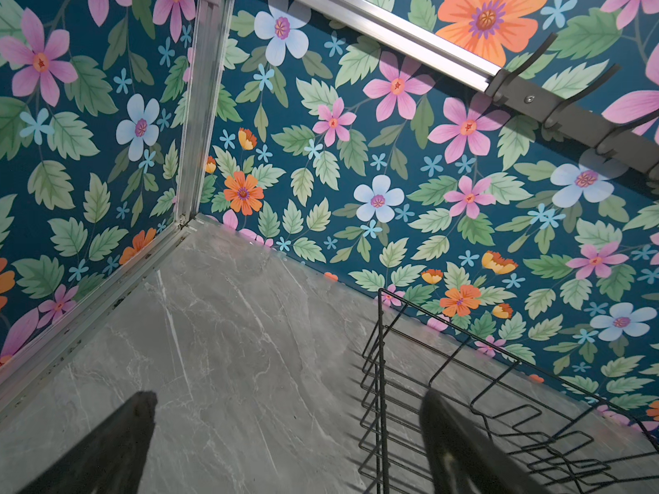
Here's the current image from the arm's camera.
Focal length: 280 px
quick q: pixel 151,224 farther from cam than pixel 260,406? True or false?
true
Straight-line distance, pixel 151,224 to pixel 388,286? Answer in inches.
19.7 in
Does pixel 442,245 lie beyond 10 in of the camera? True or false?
true
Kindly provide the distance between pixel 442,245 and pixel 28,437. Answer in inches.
24.7 in
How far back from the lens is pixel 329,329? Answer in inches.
19.4 in
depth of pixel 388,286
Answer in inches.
24.5 in
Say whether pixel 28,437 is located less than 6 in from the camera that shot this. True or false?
false
